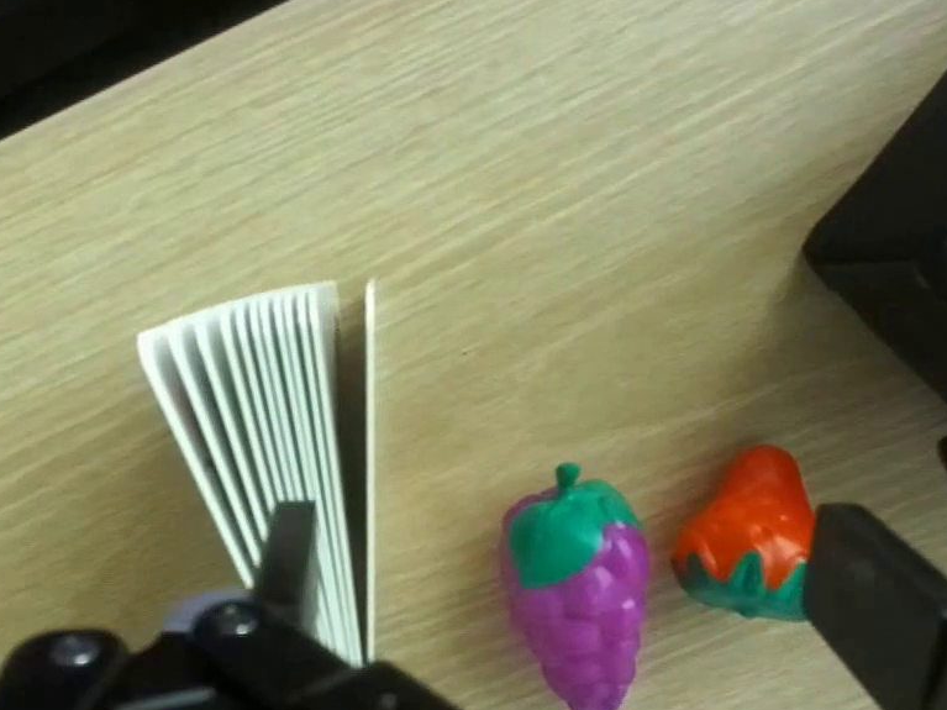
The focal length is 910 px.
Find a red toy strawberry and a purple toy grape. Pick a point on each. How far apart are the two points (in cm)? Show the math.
Red toy strawberry: at (752, 525), depth ≈ 25.7 cm
Purple toy grape: at (580, 606), depth ≈ 25.0 cm
Offset across the image ≈ 5.5 cm
Depth offset = 25.7 - 25.0 = 0.7 cm
Straight-line distance = sqrt(offset across the image^2 + depth offset^2) = sqrt(5.5^2 + 0.7^2) = 5.5 cm
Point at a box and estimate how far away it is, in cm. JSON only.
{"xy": [905, 235], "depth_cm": 22.6}
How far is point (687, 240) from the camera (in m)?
0.277
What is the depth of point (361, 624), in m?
0.193
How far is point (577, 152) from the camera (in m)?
0.271
